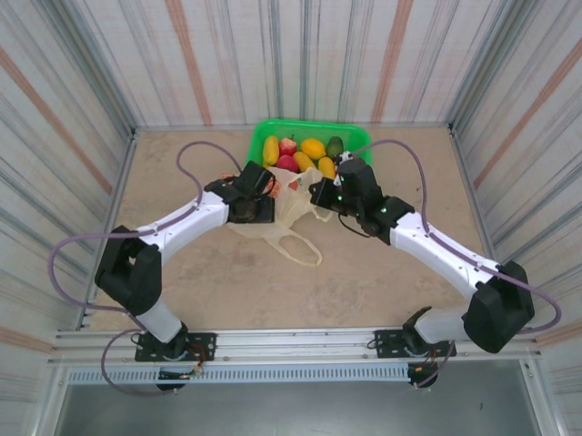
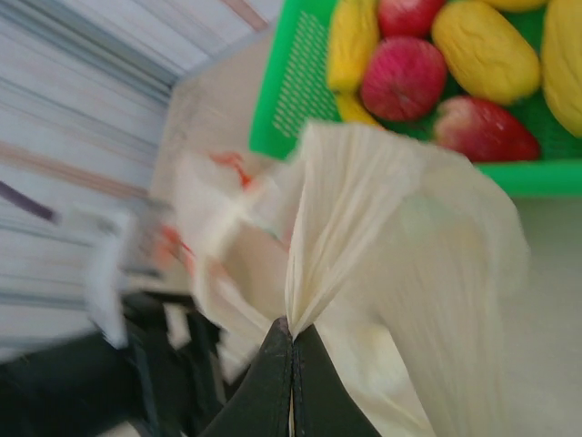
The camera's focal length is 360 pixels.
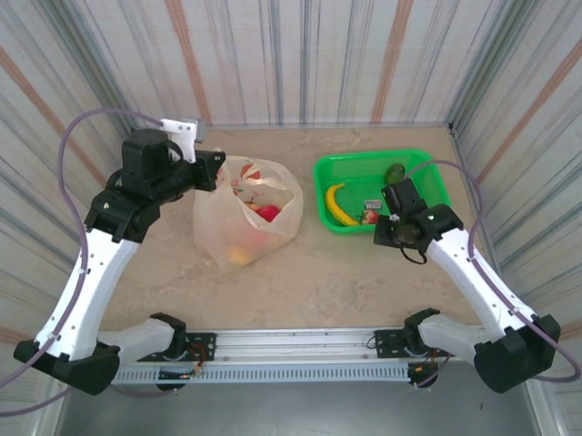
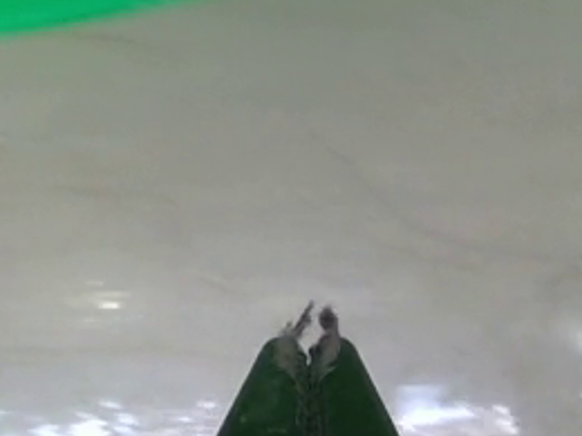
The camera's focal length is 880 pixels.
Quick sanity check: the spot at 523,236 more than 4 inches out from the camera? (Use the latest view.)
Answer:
Yes
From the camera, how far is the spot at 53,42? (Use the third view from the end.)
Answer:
25.3 inches
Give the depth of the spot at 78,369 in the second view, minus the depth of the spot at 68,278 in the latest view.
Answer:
-3.5 inches
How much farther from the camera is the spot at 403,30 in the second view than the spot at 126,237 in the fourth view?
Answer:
2.6 inches
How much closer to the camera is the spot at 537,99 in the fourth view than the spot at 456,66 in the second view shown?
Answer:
1.6 inches
